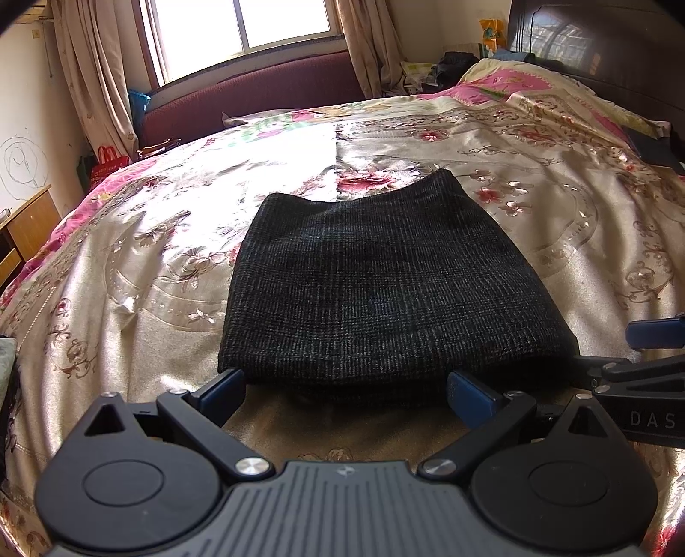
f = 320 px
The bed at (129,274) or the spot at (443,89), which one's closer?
The bed at (129,274)
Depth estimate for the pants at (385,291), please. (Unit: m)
0.207 metres
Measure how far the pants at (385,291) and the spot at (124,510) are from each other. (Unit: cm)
18.6 centimetres
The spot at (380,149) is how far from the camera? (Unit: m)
0.564 metres
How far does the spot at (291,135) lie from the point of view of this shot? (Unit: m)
0.755 metres
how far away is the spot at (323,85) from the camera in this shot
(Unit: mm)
1808 millimetres
